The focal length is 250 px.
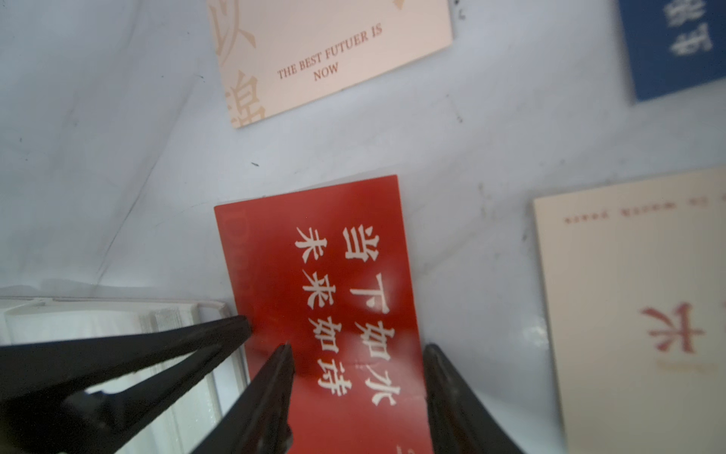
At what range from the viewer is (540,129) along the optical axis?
0.075m

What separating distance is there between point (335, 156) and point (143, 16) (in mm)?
125

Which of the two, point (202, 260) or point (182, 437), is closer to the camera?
point (202, 260)

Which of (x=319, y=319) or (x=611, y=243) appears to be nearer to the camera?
(x=611, y=243)

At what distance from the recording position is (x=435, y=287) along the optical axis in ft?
0.305

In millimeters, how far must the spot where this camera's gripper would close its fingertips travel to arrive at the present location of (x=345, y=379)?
20

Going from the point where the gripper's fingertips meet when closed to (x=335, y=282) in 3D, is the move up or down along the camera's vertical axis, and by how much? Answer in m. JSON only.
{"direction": "up", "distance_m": 0.026}

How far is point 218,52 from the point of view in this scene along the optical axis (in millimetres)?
114

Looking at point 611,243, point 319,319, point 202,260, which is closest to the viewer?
point 611,243

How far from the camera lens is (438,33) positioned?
0.267ft

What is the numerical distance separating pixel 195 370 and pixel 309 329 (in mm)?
55

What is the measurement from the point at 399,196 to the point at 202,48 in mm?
111

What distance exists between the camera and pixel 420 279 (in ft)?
0.310

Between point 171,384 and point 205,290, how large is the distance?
0.041 metres

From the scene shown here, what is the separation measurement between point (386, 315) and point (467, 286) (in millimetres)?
32

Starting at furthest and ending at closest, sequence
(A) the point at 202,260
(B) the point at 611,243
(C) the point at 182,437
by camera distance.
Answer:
(C) the point at 182,437 → (A) the point at 202,260 → (B) the point at 611,243

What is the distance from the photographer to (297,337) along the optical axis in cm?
11.5

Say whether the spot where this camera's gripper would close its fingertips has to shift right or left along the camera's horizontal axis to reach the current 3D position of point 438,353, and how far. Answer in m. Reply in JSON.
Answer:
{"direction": "right", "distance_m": 0.028}

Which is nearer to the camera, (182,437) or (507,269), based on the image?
(507,269)

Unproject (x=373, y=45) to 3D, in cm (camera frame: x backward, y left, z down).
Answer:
(-8.9, -0.7, -5.6)

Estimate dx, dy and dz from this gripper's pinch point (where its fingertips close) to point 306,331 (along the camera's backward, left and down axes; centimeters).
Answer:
(-1.7, 2.2, -0.4)

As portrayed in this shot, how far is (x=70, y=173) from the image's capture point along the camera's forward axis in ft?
0.562

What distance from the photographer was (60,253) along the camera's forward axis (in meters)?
0.192

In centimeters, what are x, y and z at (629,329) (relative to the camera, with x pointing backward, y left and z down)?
(-7.4, -8.0, 3.0)

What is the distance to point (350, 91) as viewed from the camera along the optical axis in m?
0.094

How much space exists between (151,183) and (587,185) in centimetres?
19.5

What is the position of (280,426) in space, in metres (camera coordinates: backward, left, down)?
(-0.085, 0.025, 0.065)
